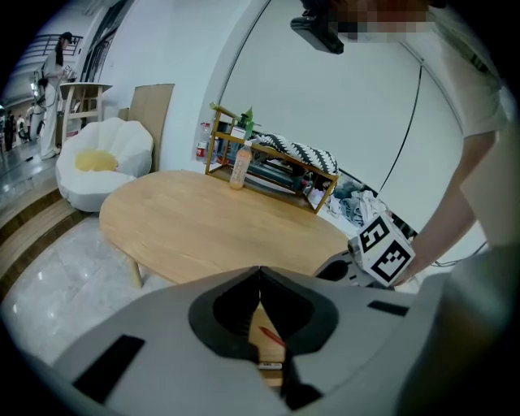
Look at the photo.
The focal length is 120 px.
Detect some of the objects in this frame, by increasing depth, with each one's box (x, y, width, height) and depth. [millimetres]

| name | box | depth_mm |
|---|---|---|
| black white patterned cushion | [252, 133, 87, 42] | 511 |
| green plant | [244, 107, 10, 31] | 586 |
| wooden shelf cart | [206, 103, 133, 111] | 918 |
| clear plastic water bottle | [196, 123, 14, 39] | 926 |
| pile of clothes | [327, 176, 64, 51] | 1142 |

